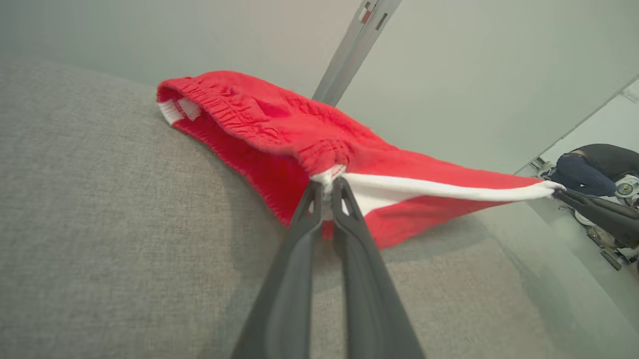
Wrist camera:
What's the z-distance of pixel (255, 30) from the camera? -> 46.5 cm
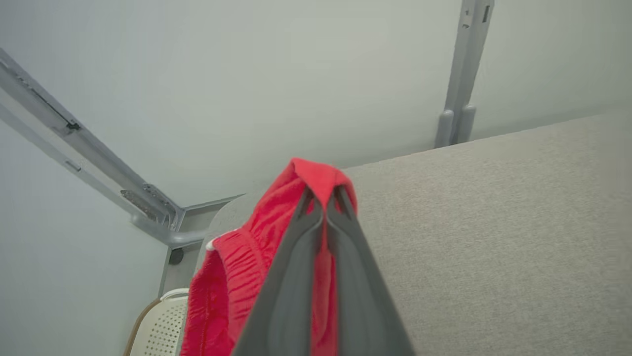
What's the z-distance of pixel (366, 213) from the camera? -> 38.2 cm
